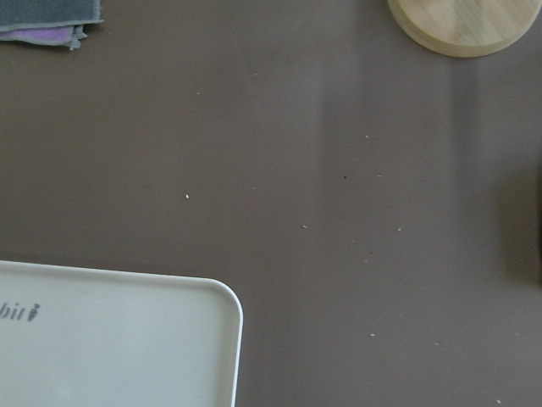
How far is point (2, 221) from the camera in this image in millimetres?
374

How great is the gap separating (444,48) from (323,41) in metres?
0.11

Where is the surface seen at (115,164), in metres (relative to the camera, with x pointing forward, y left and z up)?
(0.378, 0.151, 0.037)

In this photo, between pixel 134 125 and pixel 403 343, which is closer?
pixel 403 343

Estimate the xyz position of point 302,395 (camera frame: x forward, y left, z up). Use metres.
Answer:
(0.337, -0.026, -0.166)

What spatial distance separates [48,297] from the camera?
36.0cm

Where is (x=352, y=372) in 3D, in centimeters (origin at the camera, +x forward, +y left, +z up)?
(33.8, -7.0, -14.7)

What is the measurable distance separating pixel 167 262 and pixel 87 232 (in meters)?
0.08

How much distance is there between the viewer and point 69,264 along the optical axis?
0.36m

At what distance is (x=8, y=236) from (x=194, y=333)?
20.2 centimetres

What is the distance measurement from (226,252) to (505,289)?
0.25m

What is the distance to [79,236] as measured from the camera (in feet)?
1.21

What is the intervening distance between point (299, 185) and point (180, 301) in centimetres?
15.1

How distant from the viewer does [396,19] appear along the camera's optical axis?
0.38 m

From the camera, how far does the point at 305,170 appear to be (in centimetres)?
36.7

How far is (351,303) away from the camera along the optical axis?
34.7 cm

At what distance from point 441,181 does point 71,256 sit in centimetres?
35.0

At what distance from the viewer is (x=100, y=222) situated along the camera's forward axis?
370mm

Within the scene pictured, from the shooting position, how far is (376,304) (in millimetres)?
345

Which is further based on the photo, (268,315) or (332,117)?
(332,117)

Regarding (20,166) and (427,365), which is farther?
(20,166)
